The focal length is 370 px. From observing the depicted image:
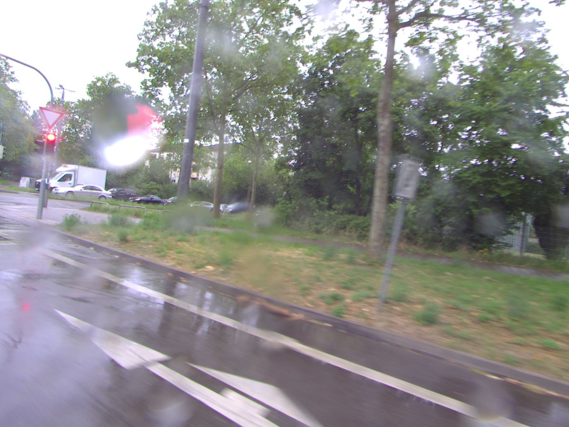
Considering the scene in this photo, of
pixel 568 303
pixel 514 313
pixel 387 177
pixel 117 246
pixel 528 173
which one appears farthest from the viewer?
pixel 528 173

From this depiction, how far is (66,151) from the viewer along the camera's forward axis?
43474 mm

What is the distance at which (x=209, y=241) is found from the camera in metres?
11.1

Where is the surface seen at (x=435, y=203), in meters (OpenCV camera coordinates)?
(6.22, -0.39, 14.82)

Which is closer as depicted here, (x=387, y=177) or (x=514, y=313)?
(x=514, y=313)

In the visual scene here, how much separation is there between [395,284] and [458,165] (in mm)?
10024

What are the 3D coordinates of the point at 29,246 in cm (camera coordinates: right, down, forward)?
(-591, 74, 896)

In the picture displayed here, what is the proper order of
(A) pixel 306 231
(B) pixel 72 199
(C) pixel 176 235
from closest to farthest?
(C) pixel 176 235, (A) pixel 306 231, (B) pixel 72 199

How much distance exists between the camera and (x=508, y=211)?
14.8 m

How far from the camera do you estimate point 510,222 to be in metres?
15.0

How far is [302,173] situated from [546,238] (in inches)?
453

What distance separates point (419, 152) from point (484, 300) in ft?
35.9

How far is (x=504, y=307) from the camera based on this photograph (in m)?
6.29

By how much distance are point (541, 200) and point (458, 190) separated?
10.2 feet

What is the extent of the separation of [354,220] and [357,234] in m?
0.88

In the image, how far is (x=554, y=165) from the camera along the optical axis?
12.8 metres

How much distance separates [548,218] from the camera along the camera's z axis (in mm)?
15000

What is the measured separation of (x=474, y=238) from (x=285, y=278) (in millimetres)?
11090

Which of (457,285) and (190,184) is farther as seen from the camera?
(190,184)

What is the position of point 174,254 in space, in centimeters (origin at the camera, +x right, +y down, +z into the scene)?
(-270, 97, 929)

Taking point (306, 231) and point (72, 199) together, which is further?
point (72, 199)

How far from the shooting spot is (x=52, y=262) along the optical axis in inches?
297

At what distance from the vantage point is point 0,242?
896 cm
